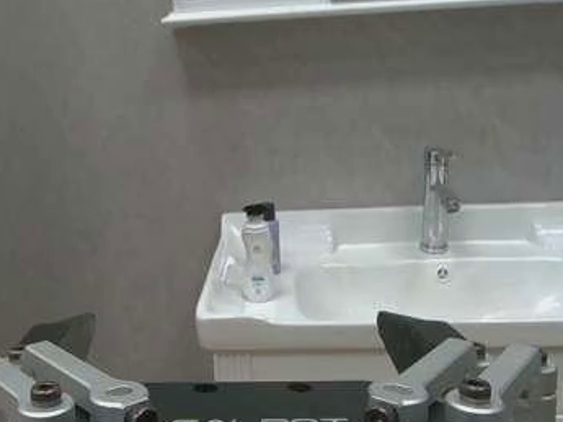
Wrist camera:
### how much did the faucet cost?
can't tell that from a photo

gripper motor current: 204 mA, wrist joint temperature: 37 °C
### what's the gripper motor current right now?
the gripper motor current is 204 mA.

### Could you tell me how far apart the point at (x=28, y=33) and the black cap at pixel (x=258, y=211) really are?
I'd say 22.8 in.

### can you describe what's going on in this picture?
it looks like a bathroom, with a white sink that has a shiny metal tap and a couple of bottles standing on its left side. part of a white shelf or cabinet shows at the top, and the jaws of a gripper are at the bottom of the view.

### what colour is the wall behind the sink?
the wall is grey.

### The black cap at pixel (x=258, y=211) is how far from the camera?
Close to 36.2 in.

